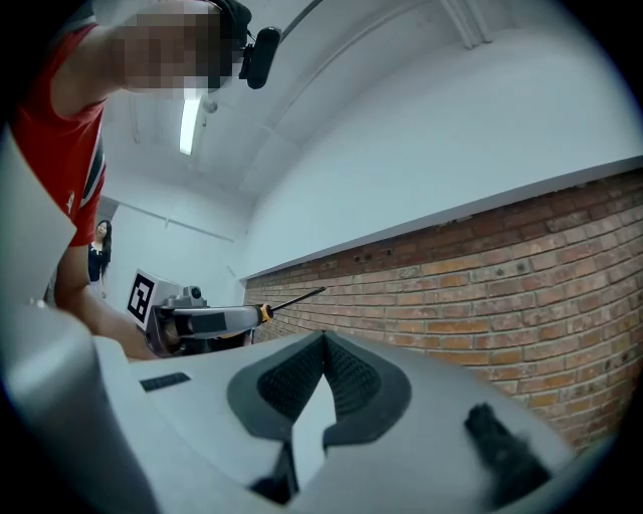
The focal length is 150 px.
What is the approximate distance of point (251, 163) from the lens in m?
2.170

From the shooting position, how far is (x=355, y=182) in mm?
852

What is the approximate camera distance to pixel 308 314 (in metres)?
1.072

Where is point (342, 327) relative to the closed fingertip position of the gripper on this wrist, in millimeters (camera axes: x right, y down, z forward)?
(120, 355, 719)

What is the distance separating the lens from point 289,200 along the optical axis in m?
1.536

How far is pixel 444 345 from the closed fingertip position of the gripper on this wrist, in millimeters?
640

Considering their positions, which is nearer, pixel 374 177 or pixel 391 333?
pixel 391 333

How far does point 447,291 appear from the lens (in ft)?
1.604

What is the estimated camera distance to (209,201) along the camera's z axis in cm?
242.7

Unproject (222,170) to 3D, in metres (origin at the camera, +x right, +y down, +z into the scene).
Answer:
(-1.856, -1.620, 2.299)

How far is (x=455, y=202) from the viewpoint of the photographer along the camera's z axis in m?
0.426

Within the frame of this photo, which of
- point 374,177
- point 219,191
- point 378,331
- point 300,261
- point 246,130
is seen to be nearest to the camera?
point 378,331

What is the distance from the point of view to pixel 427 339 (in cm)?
49.1

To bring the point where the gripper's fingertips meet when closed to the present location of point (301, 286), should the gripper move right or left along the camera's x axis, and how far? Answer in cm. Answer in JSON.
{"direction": "left", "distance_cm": 16.2}

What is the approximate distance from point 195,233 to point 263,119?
6.985ft

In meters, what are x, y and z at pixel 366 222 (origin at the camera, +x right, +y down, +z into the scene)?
(0.214, -0.171, 0.718)

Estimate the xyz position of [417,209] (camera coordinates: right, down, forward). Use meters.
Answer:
(0.381, -0.192, 0.537)

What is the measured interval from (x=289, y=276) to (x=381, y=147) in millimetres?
1257

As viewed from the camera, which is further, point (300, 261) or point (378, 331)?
point (300, 261)

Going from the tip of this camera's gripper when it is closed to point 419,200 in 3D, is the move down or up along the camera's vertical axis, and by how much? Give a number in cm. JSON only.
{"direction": "up", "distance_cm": 28.5}

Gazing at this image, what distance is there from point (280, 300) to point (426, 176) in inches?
57.67

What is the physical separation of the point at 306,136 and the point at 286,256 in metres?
1.734

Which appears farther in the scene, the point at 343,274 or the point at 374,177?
the point at 343,274

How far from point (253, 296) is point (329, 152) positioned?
204.2 centimetres

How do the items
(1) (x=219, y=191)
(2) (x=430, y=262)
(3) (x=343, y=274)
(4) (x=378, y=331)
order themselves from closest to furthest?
(2) (x=430, y=262), (4) (x=378, y=331), (3) (x=343, y=274), (1) (x=219, y=191)

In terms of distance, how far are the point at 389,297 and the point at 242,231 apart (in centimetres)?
291.5

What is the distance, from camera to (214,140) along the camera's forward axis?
1720 millimetres
